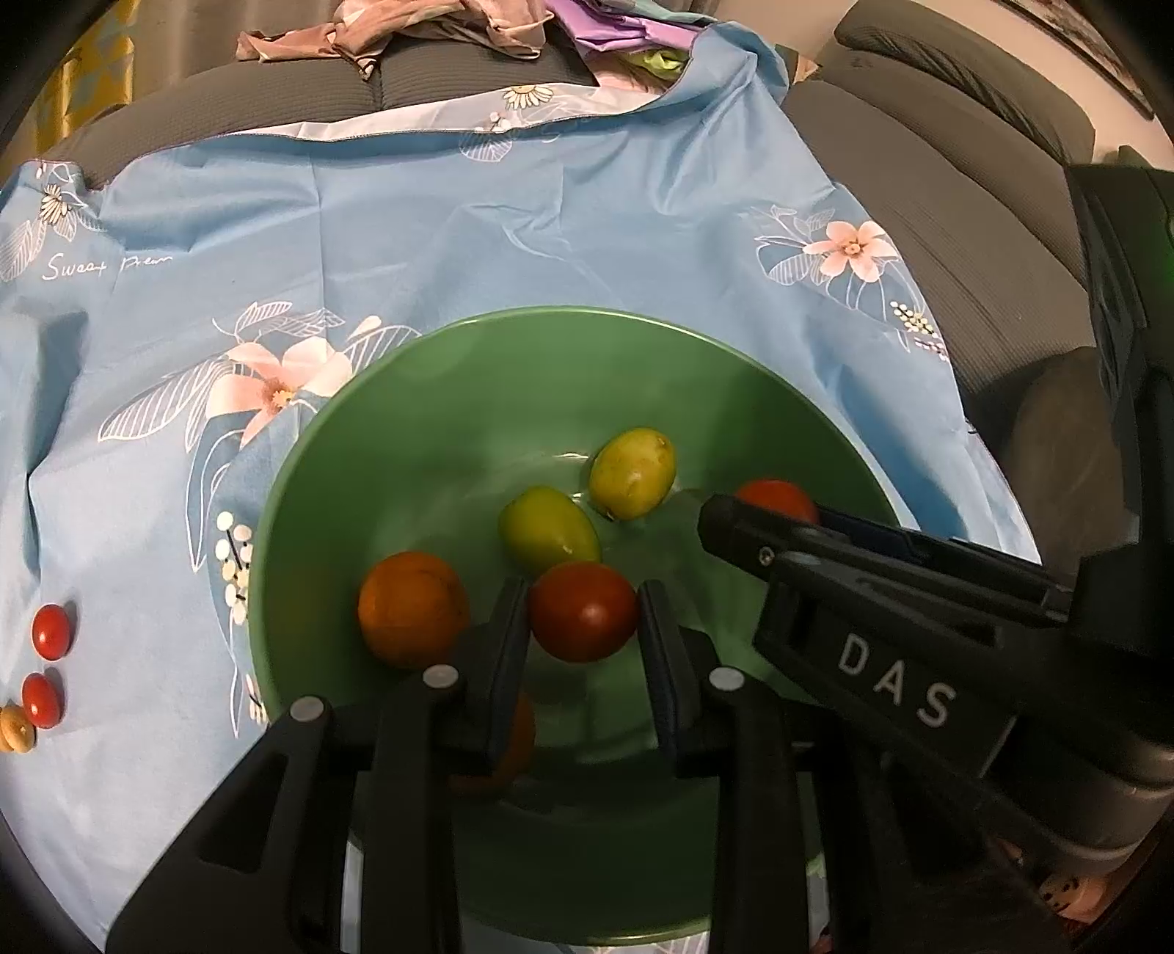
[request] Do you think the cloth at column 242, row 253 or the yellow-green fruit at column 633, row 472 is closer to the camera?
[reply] the yellow-green fruit
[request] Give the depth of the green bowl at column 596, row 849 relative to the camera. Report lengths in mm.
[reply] approximately 102 mm
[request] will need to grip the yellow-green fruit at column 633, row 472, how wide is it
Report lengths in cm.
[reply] approximately 4.3 cm
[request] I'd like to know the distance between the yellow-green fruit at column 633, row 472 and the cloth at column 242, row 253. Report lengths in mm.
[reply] approximately 389 mm
